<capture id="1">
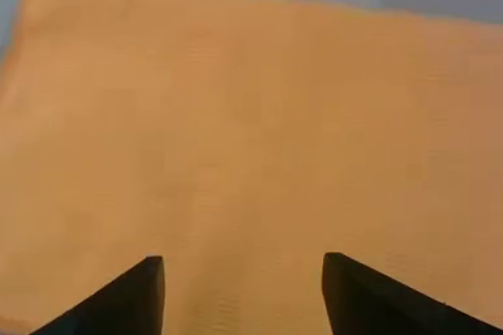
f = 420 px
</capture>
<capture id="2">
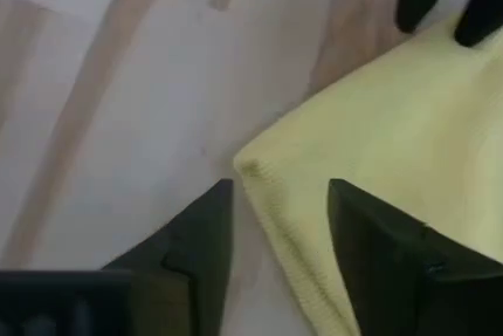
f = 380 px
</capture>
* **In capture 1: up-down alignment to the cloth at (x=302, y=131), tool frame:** Up: 0.025 m
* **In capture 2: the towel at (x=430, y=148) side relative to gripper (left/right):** Right
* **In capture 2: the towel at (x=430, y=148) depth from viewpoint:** 0.167 m
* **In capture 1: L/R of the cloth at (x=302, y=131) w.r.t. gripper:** Right
